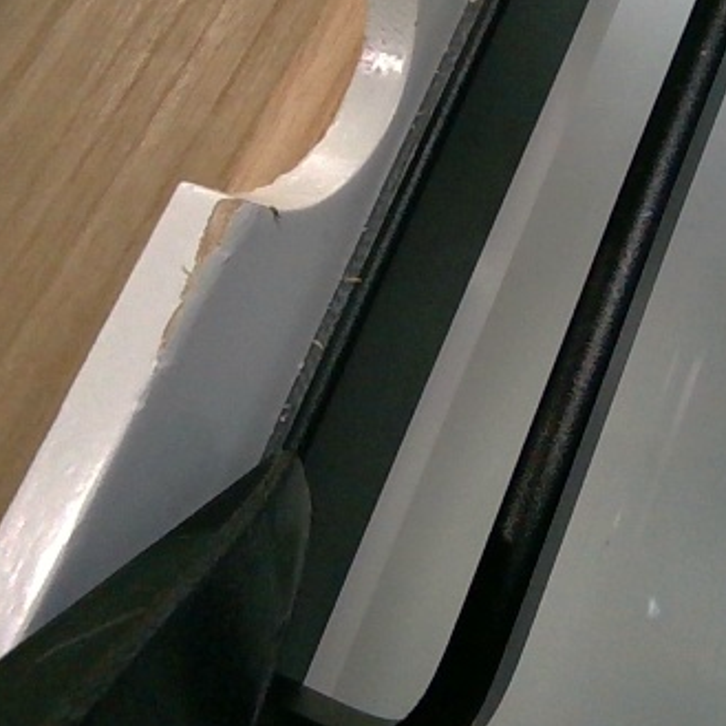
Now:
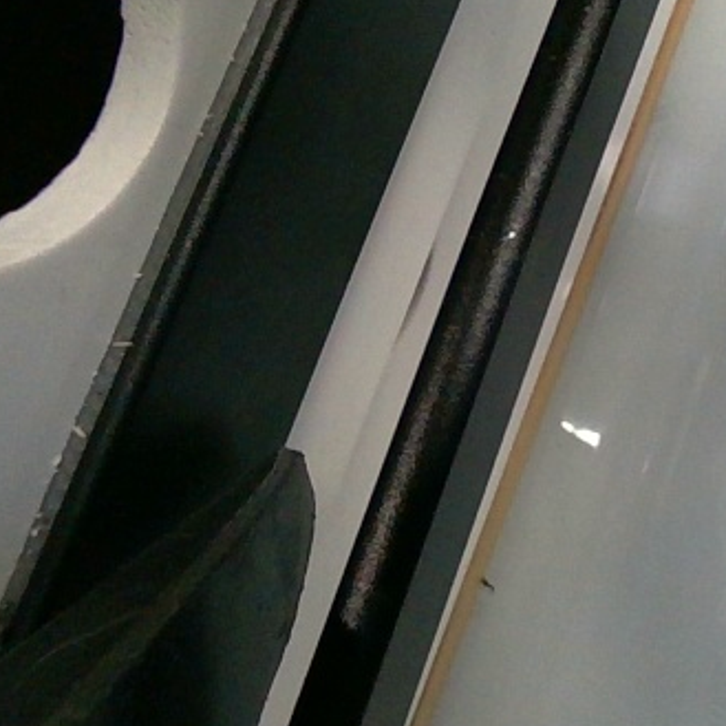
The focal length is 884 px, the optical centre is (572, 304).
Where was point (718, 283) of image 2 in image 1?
hidden
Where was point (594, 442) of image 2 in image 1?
hidden
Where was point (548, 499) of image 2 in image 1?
hidden
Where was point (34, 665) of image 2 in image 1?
on the gripper
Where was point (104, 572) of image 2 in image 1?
on the gripper
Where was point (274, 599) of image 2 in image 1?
on the gripper
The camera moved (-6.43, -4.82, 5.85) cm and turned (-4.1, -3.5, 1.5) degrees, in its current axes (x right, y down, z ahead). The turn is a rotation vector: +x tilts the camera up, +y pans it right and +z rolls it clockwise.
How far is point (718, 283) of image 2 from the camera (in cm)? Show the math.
Match in image 1: hidden, so can't triangulate
Estimated depth ~ 26.1 cm
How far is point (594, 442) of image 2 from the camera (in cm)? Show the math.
Match in image 1: hidden, so can't triangulate
Estimated depth ~ 25.6 cm
